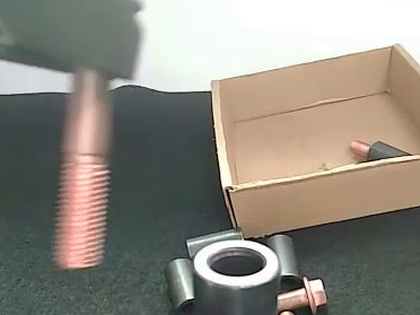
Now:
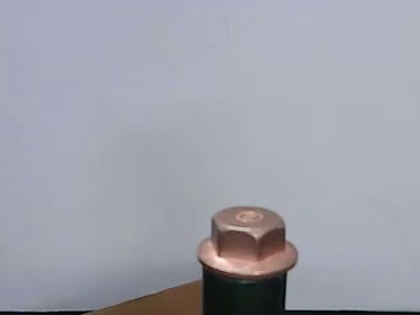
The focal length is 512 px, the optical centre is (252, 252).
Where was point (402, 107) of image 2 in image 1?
out of view
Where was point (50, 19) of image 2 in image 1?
out of view
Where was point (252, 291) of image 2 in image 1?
moved
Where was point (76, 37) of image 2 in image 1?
out of view
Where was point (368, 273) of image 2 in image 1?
out of view
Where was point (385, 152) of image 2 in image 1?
out of view
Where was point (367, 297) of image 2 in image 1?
out of view
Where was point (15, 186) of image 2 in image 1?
out of view
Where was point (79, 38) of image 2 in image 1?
out of view
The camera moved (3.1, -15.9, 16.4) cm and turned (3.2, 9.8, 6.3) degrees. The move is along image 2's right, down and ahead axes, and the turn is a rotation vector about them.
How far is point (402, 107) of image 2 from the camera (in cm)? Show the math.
In image 1: out of view, so can't triangulate
Depth by eye: about 22.0 cm
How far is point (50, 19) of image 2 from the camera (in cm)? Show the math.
In image 1: out of view, so can't triangulate
Depth by eye: about 21.2 cm
